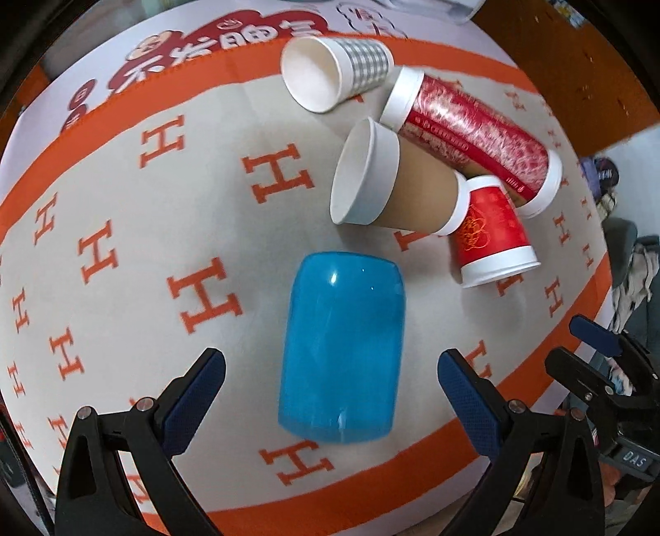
Could you work out the distance between the small paper cup at (x=490, y=239) and the checked cup at (x=334, y=74)? (in cm) Digits only.
18.5
What's the distance from my viewpoint to the sleeved cup at (x=395, y=183)? (in cm) Digits only.
14.5
What's the plastic cup at (x=344, y=351)'s width? (in cm) Digits only.
7.6
What distance is the tall cup at (x=474, y=132) from the camera at? (in cm) Digits only.
16.0
Who's closer to the camera, the checked cup at (x=334, y=74) or the plastic cup at (x=344, y=351)?
plastic cup
